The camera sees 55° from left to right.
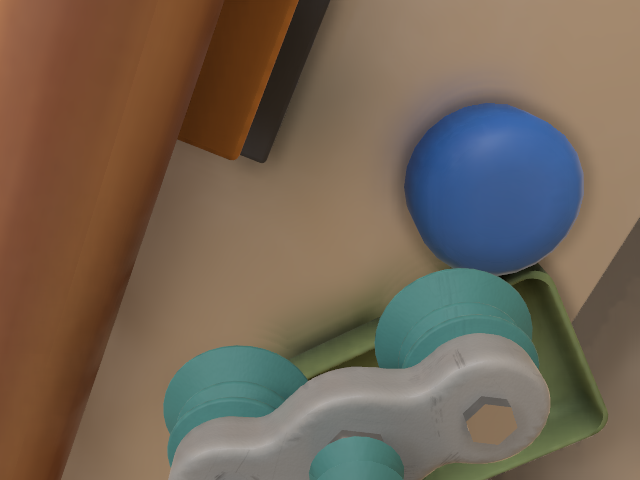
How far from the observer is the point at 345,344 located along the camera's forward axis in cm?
26.0

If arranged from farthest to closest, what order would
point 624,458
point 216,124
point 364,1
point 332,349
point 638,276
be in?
point 638,276
point 624,458
point 332,349
point 364,1
point 216,124

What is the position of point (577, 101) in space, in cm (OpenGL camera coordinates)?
(10.0, 5.4, -23.9)

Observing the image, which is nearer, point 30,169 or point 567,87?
point 30,169

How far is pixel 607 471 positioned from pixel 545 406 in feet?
0.904

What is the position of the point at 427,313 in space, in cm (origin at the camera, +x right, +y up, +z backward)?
(2.1, -1.4, -12.1)

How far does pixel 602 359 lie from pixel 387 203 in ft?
0.671

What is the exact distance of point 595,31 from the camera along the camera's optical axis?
22.9 centimetres

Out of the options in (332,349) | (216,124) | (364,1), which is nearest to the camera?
(216,124)

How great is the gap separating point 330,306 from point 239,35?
0.148 meters

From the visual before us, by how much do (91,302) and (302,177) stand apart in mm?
128

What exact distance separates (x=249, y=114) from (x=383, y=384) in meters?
0.078

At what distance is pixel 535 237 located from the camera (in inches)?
8.83

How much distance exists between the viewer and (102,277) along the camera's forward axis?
130 mm

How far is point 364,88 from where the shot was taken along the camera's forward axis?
0.769 feet

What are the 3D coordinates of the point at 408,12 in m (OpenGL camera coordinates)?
(0.032, 0.083, -0.225)

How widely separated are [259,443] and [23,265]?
0.187 ft

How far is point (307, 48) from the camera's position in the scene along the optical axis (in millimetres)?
209

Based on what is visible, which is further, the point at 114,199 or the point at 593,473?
the point at 593,473

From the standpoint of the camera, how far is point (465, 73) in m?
0.233

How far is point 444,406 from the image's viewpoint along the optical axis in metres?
0.104

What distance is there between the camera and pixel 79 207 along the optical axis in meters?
0.117

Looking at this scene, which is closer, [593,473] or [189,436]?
[189,436]
